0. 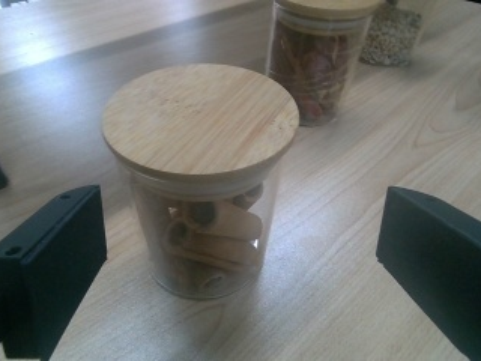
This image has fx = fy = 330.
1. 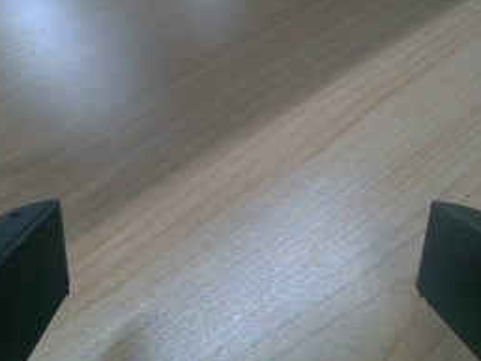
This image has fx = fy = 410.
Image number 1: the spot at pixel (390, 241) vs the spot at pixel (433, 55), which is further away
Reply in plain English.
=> The spot at pixel (433, 55) is farther.
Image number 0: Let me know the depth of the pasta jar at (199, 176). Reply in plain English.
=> I'd estimate 91 millimetres.
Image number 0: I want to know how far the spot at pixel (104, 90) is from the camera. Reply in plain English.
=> The depth is 274 millimetres.
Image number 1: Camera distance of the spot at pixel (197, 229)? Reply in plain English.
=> It's 135 millimetres away.
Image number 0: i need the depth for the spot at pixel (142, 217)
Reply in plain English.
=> 123 millimetres.
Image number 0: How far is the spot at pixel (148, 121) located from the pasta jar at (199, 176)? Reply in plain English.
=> ~31 millimetres
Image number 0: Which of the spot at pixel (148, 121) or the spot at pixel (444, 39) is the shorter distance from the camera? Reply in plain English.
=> That's the spot at pixel (148, 121).
